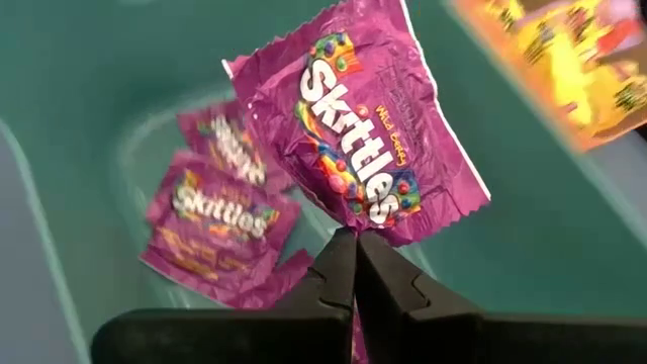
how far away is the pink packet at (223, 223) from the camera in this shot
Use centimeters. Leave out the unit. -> 19.6
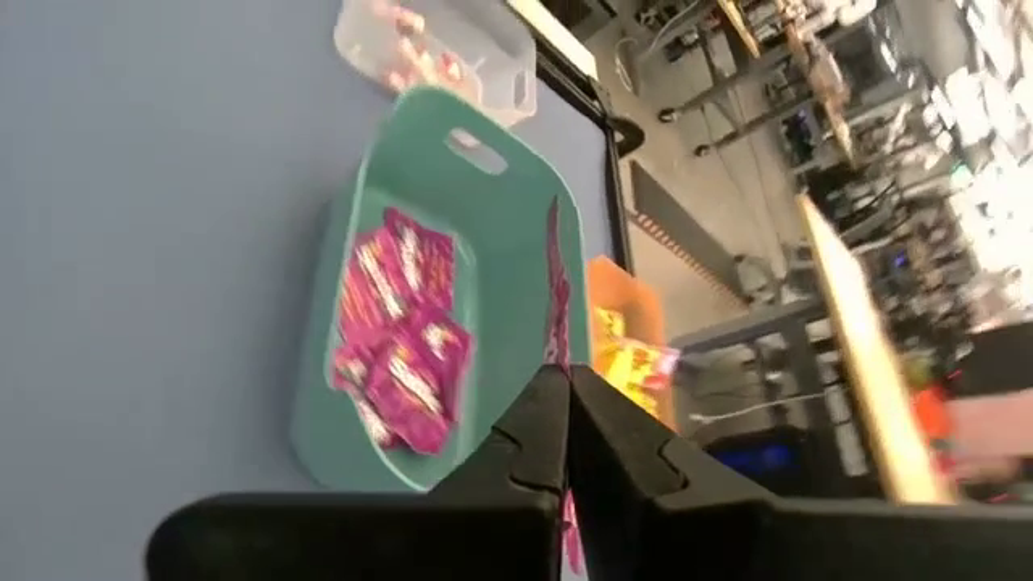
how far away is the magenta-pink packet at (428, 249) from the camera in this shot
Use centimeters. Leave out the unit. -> 45.9
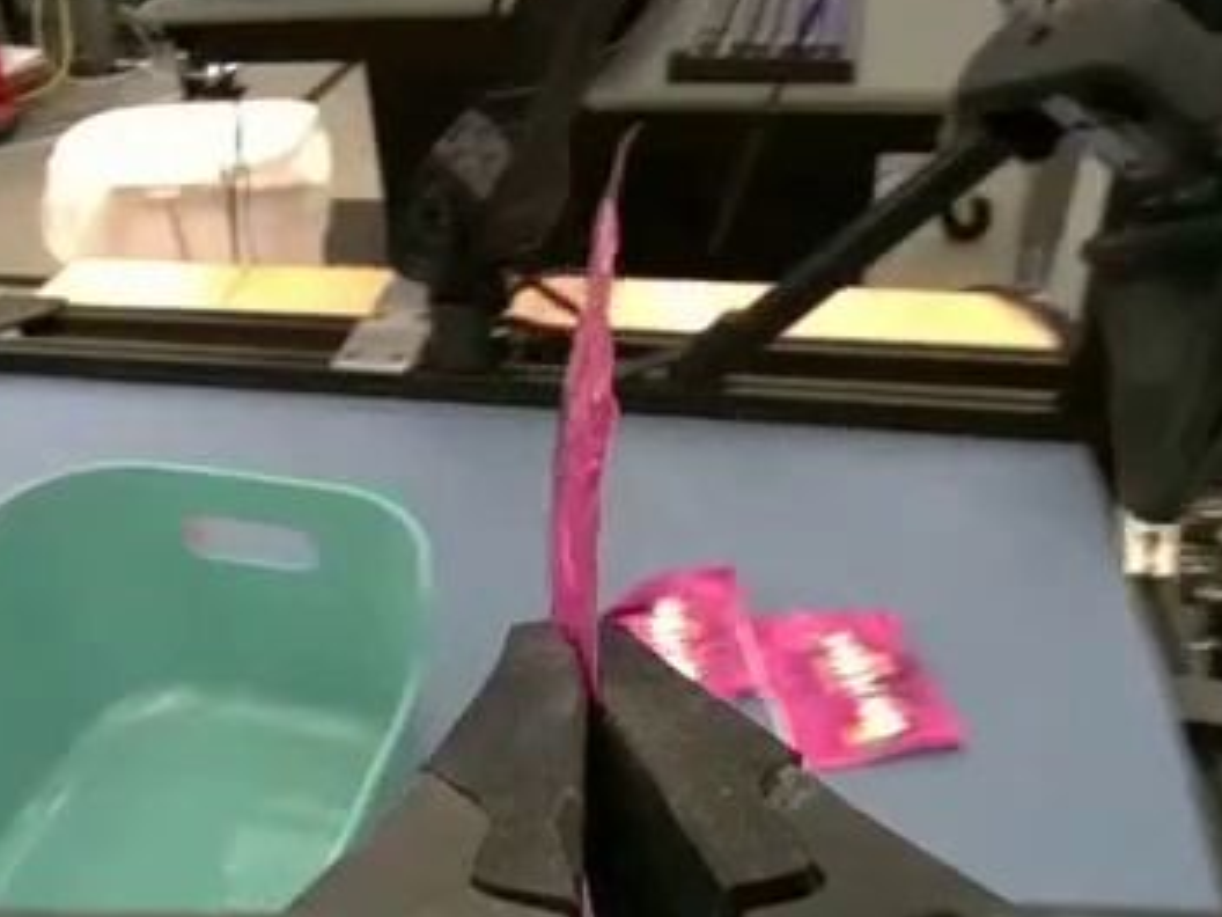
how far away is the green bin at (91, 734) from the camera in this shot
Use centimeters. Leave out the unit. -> 50.4
